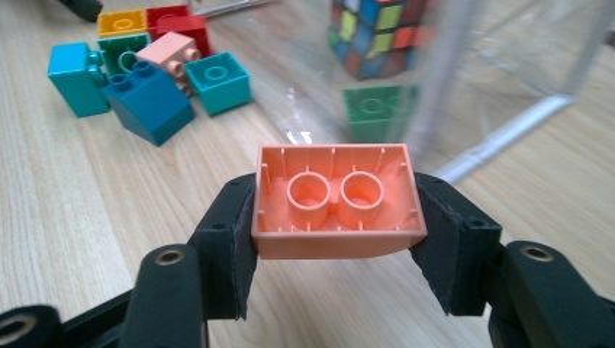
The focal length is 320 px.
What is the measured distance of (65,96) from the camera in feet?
0.609

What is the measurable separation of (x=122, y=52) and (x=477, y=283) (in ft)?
0.767

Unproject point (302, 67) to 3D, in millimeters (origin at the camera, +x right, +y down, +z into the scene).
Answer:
(-3, -82, 241)

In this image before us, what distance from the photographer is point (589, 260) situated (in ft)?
0.507

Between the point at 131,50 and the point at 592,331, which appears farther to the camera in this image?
the point at 131,50

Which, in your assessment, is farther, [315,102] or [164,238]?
[315,102]

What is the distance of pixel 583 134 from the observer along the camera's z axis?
21.0 centimetres

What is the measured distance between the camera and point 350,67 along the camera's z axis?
0.772 ft

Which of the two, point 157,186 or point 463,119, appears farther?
point 463,119

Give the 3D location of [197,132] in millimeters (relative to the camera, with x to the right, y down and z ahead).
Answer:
(-67, -26, 195)

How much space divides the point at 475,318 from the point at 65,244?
0.618ft

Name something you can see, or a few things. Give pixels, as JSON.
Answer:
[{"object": "orange brick", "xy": [337, 199]}]

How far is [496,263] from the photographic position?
0.068 meters

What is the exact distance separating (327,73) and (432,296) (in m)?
0.168

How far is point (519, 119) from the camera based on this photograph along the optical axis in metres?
0.210

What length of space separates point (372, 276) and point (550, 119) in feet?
0.586

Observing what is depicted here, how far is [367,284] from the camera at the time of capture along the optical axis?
14.3 centimetres

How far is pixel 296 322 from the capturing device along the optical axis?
13.2cm
